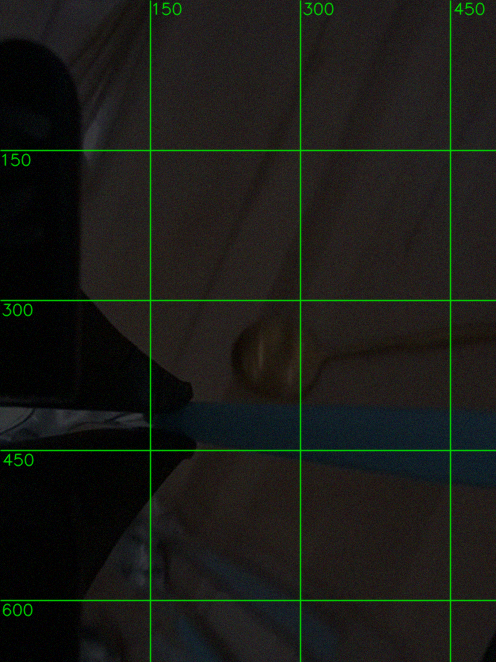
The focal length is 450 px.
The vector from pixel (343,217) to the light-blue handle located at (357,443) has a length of 22cm.
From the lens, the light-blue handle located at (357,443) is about 8cm away.
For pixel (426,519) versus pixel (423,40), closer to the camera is pixel (426,519).
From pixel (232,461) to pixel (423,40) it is 28cm.
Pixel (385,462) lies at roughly 8cm from the camera.
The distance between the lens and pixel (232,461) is 27cm.
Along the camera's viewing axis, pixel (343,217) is 28cm out.
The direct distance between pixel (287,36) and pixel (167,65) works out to 11cm.
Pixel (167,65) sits 39cm from the camera.
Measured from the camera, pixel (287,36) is 34cm away.
